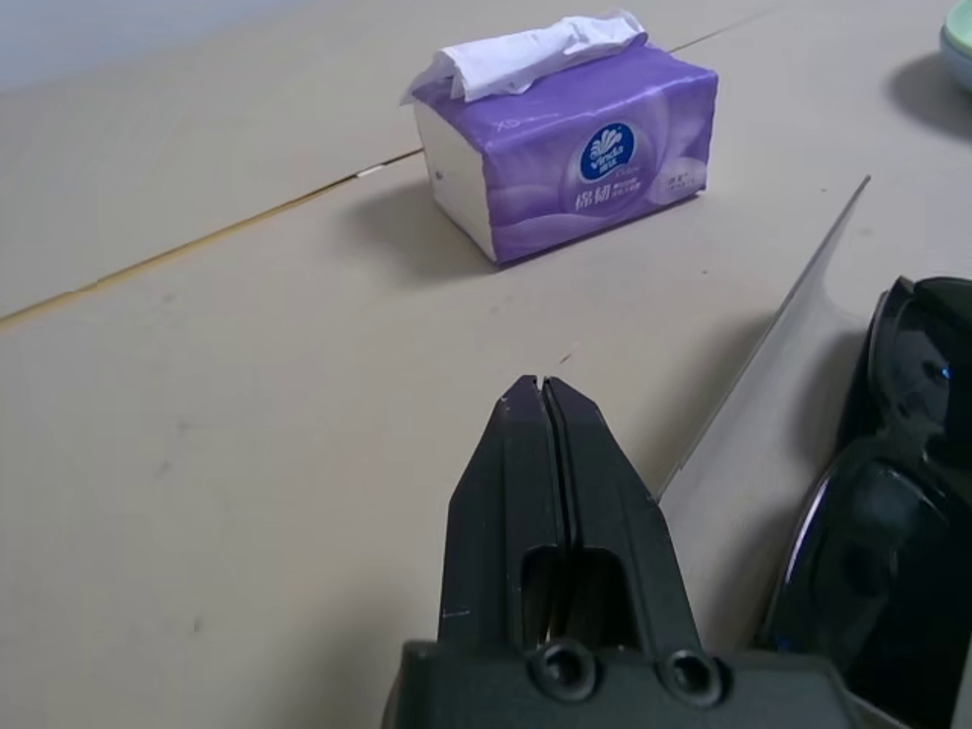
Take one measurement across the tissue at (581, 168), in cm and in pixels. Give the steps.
Physical span ≈ 7.5 cm
Opposite edges: (560, 70), (595, 231)
Apparent span = √((595 − 560)² + (231 − 70)²) = 165 px
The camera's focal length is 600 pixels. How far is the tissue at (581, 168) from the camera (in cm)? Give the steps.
Distance from the camera = focal length × physical span ÷ apparent span = 600 × 7.5 ÷ 165 = 27.3 cm
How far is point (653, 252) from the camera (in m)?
0.280
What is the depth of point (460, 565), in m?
0.080
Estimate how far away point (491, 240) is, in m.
0.274
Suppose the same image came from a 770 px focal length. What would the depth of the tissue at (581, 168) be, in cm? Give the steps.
Distance from the camera = focal length × physical span ÷ apparent span = 770 × 7.5 ÷ 165 = 35.0 cm
